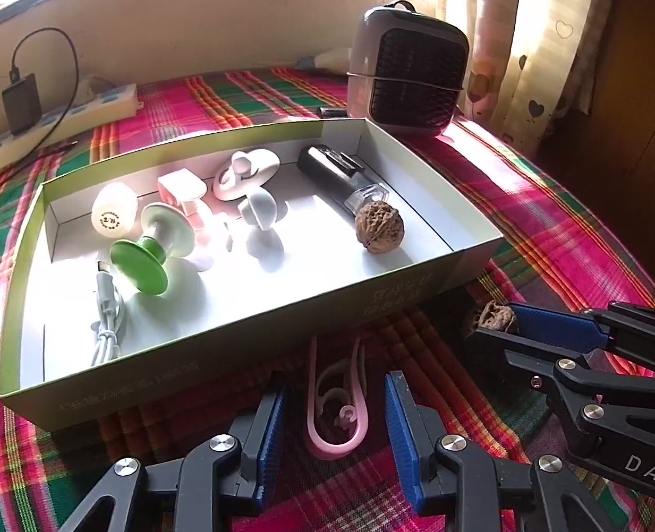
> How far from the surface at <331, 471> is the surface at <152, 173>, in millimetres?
195 millimetres
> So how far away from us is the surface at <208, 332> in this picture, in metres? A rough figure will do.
0.10 metres
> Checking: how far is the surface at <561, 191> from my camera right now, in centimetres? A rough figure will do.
33 centimetres
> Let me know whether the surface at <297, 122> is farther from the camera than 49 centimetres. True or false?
false
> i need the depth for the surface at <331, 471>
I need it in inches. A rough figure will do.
4 inches
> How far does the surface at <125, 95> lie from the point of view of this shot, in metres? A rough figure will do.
0.29 metres
